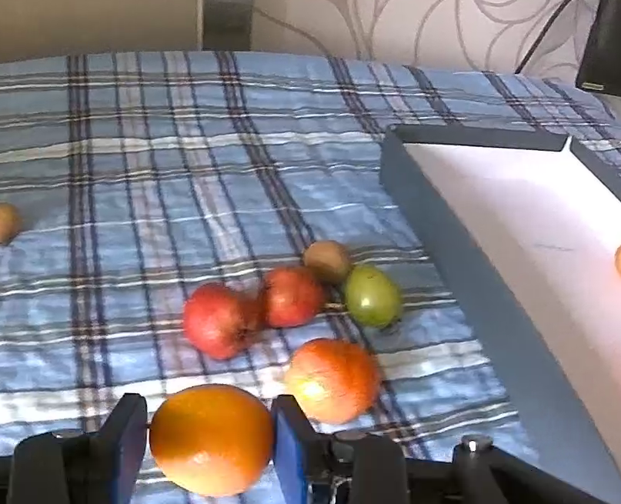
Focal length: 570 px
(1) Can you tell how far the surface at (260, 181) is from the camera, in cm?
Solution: About 38.0 cm.
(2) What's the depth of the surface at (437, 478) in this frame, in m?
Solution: About 0.091 m.
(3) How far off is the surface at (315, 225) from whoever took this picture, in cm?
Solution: About 35.4 cm.
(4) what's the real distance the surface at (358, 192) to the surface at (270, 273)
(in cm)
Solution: About 12.7 cm.
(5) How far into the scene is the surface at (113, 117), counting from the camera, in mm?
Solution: About 413 mm.
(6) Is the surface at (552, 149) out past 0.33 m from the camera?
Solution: Yep.
